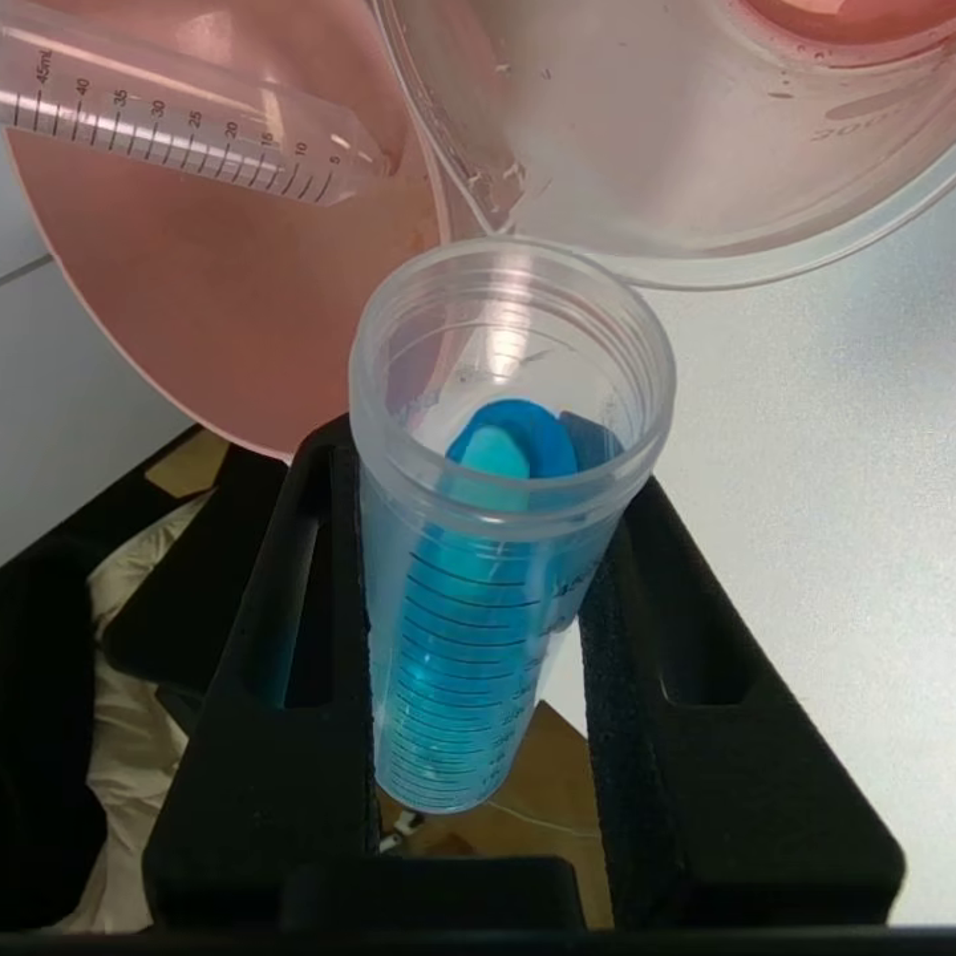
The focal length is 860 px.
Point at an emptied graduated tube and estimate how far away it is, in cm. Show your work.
Position in the image: (45, 75)
Opposite edges: (150, 162), (180, 53)
Apparent size = √((180 - 150)² + (162 - 53)²) = 113 px
Physical size ≈ 2.7 cm
Depth = focal length × physical size / apparent size = 860 × 2.7 / 113 = 20.5 cm
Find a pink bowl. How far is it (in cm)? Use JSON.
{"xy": [222, 274], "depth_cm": 27.6}
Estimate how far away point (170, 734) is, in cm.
91.6
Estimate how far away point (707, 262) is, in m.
0.109
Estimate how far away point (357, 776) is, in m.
0.074
